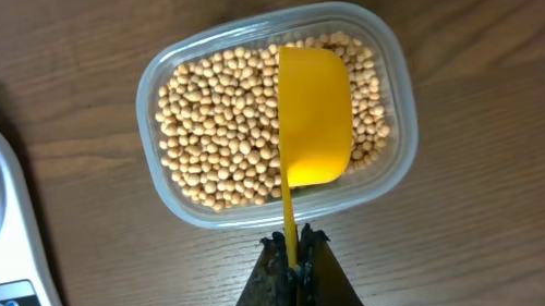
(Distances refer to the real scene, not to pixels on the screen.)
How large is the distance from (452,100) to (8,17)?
37.2 cm

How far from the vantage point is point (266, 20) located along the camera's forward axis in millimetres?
198

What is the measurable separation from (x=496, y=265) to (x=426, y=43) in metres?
0.17

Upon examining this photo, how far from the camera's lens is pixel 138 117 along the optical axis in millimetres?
216

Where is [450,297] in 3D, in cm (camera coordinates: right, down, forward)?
(13.7, 11.1, 26.9)

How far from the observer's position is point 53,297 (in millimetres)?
315

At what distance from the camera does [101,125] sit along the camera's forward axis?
11.88 inches

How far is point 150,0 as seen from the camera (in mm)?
283

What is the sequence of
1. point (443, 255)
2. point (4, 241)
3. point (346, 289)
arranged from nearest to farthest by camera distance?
point (346, 289) < point (443, 255) < point (4, 241)

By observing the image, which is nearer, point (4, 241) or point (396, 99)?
point (396, 99)

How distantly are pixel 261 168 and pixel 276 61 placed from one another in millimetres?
68

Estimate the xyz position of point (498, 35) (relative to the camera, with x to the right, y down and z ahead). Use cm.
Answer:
(16.3, -8.5, 24.3)

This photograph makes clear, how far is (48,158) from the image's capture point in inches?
12.35

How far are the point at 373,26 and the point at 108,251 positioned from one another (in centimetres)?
28.0

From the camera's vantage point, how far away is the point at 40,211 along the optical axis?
1.052 feet

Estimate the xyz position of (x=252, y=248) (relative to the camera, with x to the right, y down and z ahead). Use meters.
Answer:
(-0.016, 0.078, 0.292)

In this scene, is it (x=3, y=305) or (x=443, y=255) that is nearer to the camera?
(x=443, y=255)

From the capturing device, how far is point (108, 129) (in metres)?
0.30

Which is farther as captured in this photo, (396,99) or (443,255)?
(443,255)

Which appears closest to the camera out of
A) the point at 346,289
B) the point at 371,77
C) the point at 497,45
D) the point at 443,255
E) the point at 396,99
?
the point at 346,289

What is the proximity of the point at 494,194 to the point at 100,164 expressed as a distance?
1.033ft

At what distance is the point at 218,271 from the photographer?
0.30 metres

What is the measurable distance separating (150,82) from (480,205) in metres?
0.25
